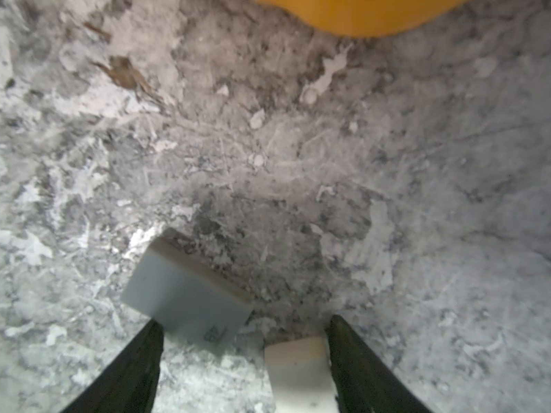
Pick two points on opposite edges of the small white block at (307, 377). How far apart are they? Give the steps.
Actual size ≈ 2.4 cm
Edge pixels: (270, 384), (331, 373)
Size in the image = sqrt((331 - 270)^2 + (384 - 373)^2) = 62 px
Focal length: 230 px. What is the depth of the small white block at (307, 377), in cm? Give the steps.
Distance = focal length * actual size / size in the image = 230 * 2.4 / 62 = 8.9 cm
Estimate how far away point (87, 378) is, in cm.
10.6
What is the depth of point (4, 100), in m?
0.083
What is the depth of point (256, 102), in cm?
8.0
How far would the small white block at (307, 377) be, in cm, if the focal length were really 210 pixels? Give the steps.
Distance = focal length * actual size / size in the image = 210 * 2.4 / 62 = 8.1 cm
